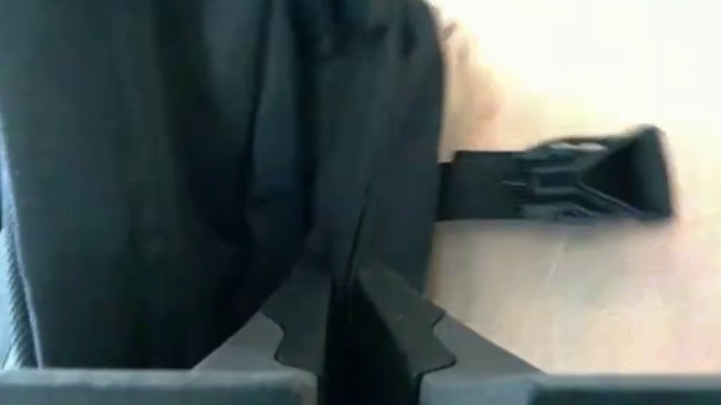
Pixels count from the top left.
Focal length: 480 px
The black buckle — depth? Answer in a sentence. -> The camera is separated from the black buckle by 13.0 centimetres.
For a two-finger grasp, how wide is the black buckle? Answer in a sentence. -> The estimated width of the black buckle is 2.4 centimetres.
